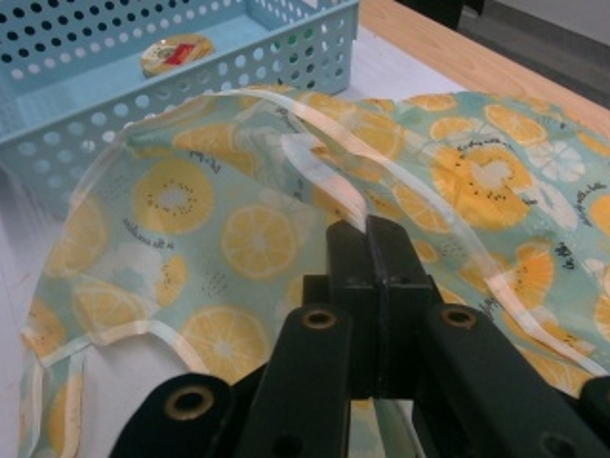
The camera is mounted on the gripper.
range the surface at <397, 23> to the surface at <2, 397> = 20.0 inches
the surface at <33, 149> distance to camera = 10.3 inches
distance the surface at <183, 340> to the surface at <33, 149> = 6.0 inches
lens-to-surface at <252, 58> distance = 12.0 inches
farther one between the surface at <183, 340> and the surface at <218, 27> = the surface at <218, 27>
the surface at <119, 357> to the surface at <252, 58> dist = 8.6 inches
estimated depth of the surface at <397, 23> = 19.3 inches
